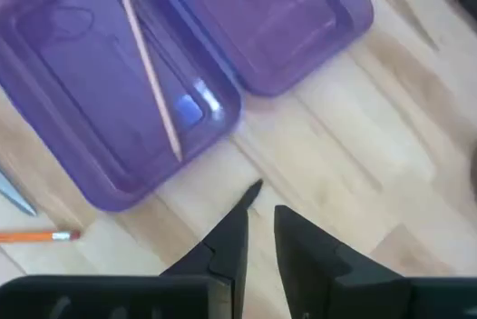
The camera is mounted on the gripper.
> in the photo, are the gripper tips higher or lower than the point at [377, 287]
Higher
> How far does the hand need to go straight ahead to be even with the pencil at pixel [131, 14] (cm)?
18.1 centimetres
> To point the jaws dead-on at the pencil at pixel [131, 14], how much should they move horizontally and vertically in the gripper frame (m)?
Left: 0.096 metres, then up: 0.089 metres
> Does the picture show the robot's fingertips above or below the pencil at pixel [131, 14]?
Below
